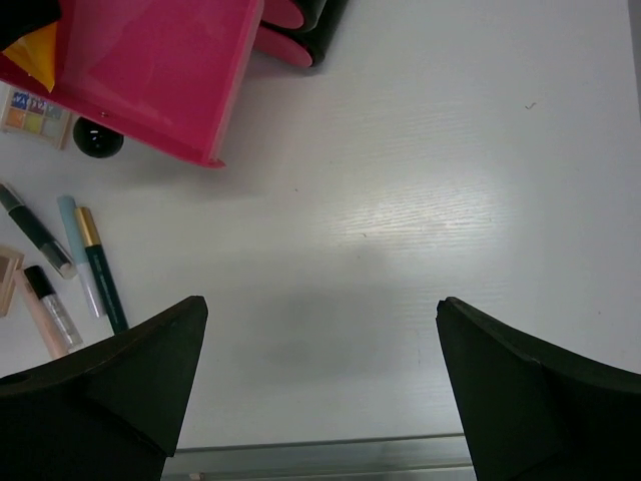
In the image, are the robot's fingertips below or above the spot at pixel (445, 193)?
The robot's fingertips appear below the spot at pixel (445, 193) in the image.
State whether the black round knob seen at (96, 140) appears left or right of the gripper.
Left for the black round knob seen at (96, 140).
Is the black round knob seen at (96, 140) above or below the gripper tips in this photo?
In the photo, the black round knob seen at (96, 140) is above the gripper tips.
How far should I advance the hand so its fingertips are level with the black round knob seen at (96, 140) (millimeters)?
About 150 millimeters along the axis.
